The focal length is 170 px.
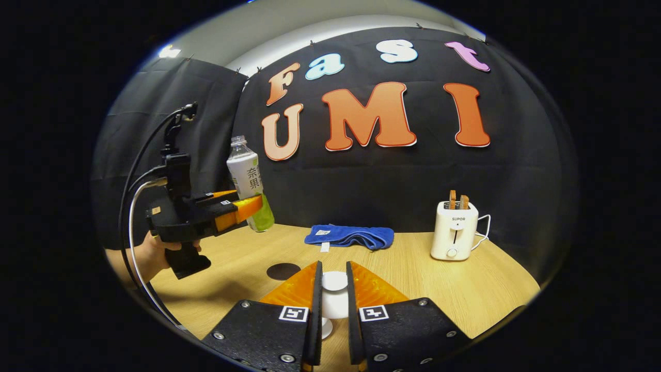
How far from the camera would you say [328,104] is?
61.4 cm

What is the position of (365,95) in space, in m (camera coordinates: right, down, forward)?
(0.129, -0.416, 0.533)

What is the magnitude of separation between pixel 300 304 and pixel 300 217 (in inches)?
28.33

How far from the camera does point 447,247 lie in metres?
0.310

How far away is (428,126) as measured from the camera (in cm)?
44.4

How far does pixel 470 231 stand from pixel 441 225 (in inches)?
3.20

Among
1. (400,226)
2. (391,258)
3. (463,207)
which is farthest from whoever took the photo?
(400,226)

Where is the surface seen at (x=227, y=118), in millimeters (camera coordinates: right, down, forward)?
(-760, -596, 910)

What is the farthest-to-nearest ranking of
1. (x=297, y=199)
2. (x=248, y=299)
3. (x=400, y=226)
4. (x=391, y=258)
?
(x=297, y=199)
(x=400, y=226)
(x=391, y=258)
(x=248, y=299)

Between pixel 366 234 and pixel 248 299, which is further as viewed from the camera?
pixel 366 234

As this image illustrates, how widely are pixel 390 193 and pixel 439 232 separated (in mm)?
264

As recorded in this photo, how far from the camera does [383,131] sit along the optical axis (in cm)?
53.2

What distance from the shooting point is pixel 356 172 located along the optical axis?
616 mm

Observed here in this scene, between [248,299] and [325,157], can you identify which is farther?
[325,157]

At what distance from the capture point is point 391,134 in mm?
520

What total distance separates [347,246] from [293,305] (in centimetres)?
48.8

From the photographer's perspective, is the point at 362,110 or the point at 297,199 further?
the point at 297,199

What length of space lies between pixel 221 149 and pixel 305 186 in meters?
0.701

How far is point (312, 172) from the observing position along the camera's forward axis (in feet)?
2.307

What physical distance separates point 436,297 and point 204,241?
0.865 meters

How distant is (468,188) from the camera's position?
0.414 m

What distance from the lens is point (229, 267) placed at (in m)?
0.360

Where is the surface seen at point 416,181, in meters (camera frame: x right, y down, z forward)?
(0.292, -0.034, 0.514)
